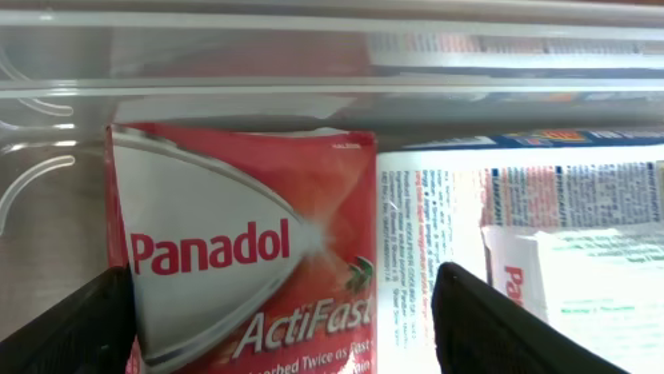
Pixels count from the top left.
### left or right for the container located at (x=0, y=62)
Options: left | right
left

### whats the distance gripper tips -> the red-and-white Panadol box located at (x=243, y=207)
1.9 centimetres.

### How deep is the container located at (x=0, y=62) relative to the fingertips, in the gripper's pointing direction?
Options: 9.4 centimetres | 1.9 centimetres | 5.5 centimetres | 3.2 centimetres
5.5 centimetres

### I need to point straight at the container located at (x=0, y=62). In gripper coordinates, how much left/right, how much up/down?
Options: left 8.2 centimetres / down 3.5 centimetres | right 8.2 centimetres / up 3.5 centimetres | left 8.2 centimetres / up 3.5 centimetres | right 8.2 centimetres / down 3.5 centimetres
left 8.2 centimetres / up 3.5 centimetres

